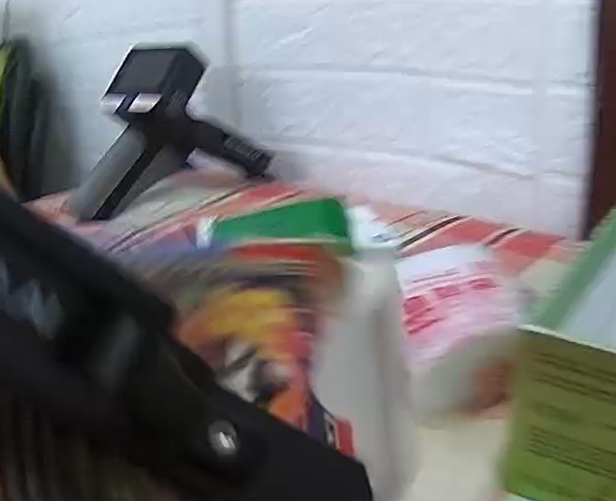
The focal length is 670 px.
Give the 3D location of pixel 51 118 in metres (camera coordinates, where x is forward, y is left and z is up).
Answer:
(0.904, 0.364, 0.199)

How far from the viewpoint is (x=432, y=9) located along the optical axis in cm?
54.5

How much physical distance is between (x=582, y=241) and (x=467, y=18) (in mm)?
207

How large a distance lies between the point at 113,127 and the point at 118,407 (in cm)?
81.2

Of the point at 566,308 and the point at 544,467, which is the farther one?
the point at 566,308

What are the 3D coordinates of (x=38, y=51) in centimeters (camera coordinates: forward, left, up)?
(88.1, 38.1, 29.6)

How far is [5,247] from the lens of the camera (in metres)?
0.063

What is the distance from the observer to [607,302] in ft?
1.096

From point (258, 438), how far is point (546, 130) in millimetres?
496

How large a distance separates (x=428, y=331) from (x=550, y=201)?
0.294 m

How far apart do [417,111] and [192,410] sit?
0.541 metres

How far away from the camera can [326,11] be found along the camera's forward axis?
23.90 inches

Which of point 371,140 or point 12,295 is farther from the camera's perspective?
point 371,140

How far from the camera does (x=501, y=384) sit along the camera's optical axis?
283 mm

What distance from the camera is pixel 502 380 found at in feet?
0.929

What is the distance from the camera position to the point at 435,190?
59.2 cm

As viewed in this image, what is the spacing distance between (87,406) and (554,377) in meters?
0.171

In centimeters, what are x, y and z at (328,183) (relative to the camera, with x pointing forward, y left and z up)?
(65.9, -2.0, 6.6)

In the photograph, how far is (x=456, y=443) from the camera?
0.258 meters

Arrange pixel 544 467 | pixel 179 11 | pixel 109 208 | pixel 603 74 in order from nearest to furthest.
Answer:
pixel 544 467 < pixel 603 74 < pixel 109 208 < pixel 179 11

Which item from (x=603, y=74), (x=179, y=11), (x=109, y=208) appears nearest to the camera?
(x=603, y=74)

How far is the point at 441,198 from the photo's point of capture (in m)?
0.589

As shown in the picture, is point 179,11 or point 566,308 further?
point 179,11
